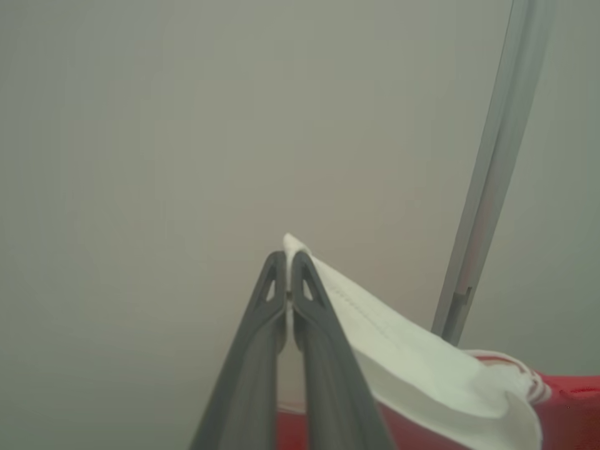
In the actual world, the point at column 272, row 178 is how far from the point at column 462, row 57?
26.6 centimeters
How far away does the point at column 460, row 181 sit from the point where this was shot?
41.1 centimeters
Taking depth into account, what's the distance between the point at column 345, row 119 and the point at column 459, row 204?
19.6 centimeters
